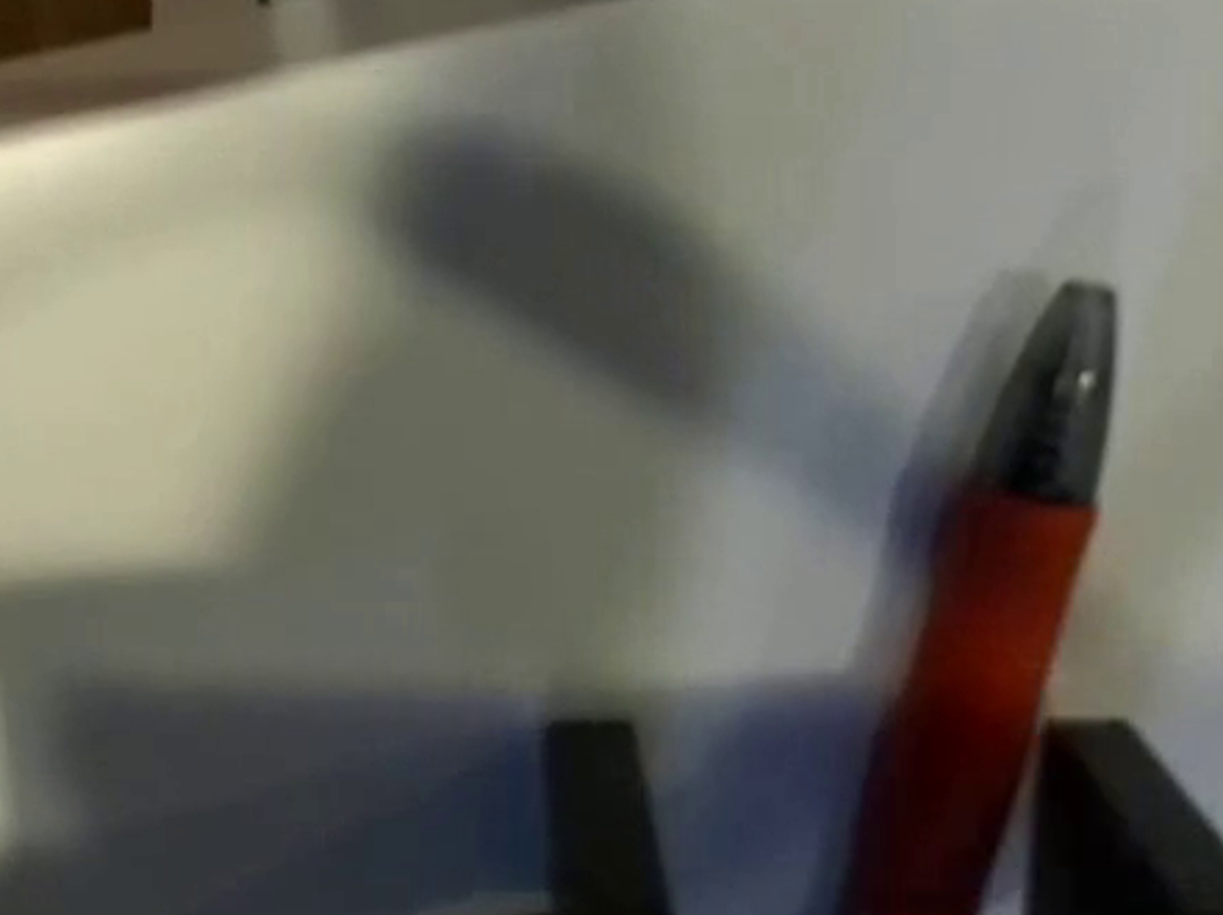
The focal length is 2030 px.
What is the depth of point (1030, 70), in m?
0.150
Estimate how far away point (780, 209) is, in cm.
15.1
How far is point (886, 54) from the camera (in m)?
0.148
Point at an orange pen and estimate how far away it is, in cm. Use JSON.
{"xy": [974, 708], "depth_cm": 16.2}
